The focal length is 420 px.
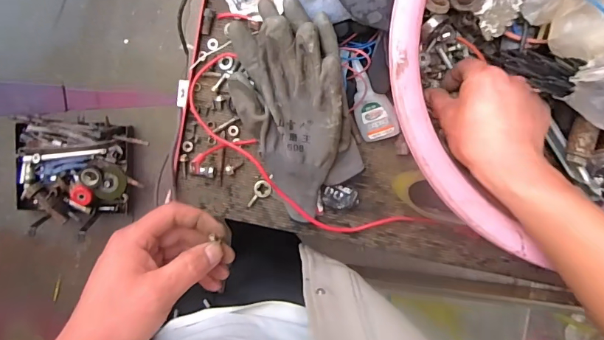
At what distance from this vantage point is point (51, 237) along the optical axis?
1.134 metres

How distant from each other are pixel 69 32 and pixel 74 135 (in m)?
0.317

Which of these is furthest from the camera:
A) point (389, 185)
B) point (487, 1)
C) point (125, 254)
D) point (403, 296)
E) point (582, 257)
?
point (403, 296)

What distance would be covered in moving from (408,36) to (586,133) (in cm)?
19.4

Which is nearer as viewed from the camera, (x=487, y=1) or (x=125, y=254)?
(x=125, y=254)

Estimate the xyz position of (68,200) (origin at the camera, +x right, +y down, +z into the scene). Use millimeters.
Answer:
(-676, 91, 1142)

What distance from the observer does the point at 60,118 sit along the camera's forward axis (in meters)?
1.131

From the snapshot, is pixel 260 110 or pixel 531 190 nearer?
pixel 531 190

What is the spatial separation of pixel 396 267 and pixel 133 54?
3.016ft

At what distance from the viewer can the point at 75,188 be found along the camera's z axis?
1.126 m

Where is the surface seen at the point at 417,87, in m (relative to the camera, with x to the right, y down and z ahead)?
(0.093, -0.069, 0.356)

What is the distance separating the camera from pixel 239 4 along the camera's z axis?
442 millimetres

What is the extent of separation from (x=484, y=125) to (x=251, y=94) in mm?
212

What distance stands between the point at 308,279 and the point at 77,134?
0.927 m

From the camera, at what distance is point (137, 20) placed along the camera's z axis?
1.143 meters

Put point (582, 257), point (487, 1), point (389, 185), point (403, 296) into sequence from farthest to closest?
point (403, 296)
point (389, 185)
point (487, 1)
point (582, 257)

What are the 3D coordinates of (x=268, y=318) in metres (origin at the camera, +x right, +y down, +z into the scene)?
(-0.042, 0.175, 0.516)

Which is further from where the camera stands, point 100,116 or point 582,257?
point 100,116

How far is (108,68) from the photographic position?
1151 millimetres

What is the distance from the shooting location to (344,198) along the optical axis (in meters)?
0.474

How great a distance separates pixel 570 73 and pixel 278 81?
0.239 meters

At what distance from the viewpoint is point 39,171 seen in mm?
1109

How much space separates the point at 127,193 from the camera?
45.58 inches
